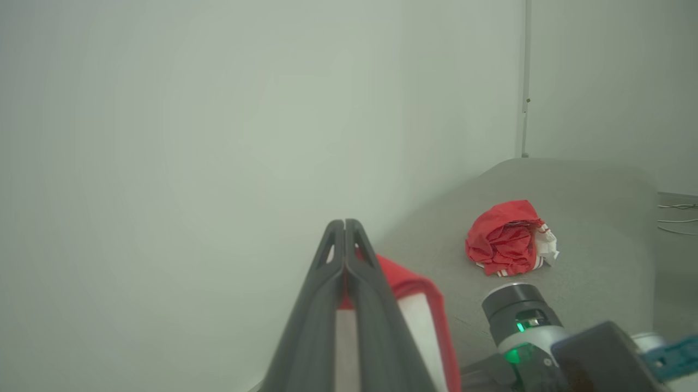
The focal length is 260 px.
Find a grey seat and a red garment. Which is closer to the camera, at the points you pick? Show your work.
Grey seat: pixel (592, 199), depth ≈ 73.7 cm
Red garment: pixel (500, 244), depth ≈ 53.0 cm
Depths: 53.0 < 73.7
Closer: red garment
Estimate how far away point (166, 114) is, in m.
0.472
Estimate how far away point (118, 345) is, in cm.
48.7
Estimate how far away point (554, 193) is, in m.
0.827
